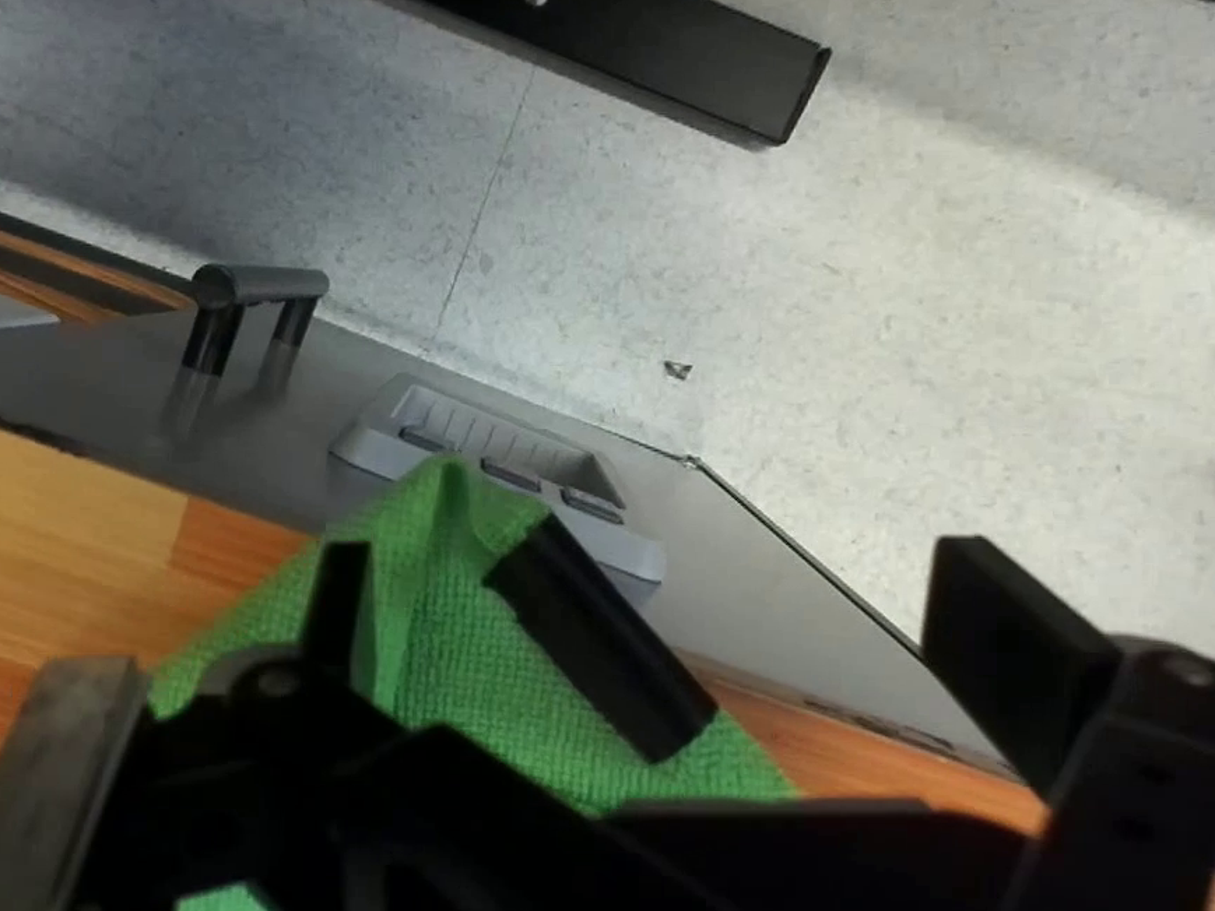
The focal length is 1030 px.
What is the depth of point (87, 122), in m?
0.75
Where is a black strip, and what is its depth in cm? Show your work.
Pixel: (603, 643)
Opposite edges: (517, 546), (687, 744)
Size in pixels = √((687 - 517)² + (744 - 546)²) = 261 px
Real size ≈ 4.9 cm
Distance = focal length × real size / size in pixels = 1030 × 4.9 / 261 = 19.3 cm
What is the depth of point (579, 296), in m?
0.77
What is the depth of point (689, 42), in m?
0.71
